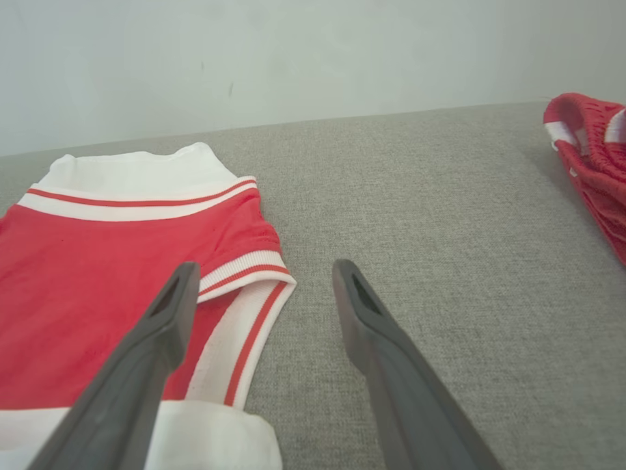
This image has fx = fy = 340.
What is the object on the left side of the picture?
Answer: A red and white garment
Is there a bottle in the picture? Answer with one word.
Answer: No
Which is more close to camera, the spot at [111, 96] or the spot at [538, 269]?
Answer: The spot at [538, 269]
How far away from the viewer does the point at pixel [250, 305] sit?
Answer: 14.1 cm
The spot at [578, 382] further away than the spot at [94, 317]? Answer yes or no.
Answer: No
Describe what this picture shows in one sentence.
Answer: Two dark gripper fingers reach over a grey surface with a red and white garment on the left and a piece of red and white fabric at the right edge, in front of a pale wall.
